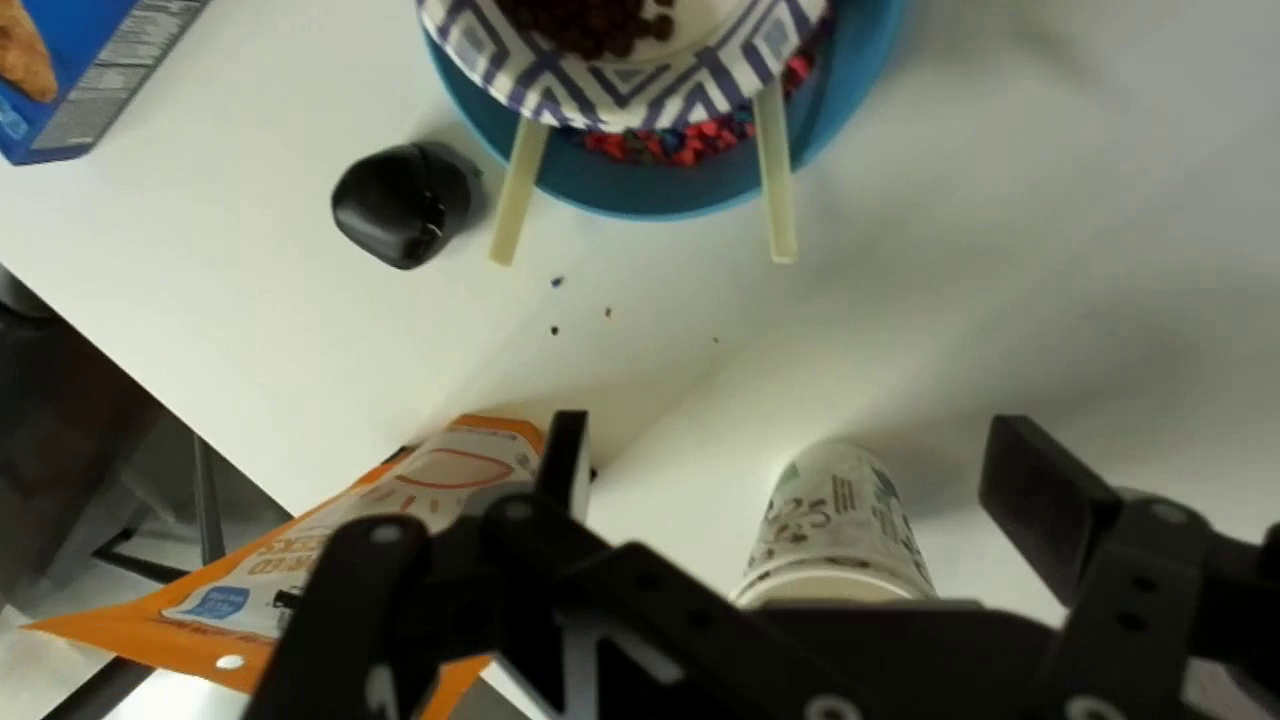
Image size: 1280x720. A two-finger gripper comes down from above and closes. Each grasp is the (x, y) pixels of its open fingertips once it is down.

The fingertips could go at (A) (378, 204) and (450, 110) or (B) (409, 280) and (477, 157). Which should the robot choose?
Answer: B

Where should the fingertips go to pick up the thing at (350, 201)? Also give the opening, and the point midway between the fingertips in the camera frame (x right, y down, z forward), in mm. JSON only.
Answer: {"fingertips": [[382, 126], [448, 276]], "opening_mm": 75, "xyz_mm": [-110, -76, 353]}

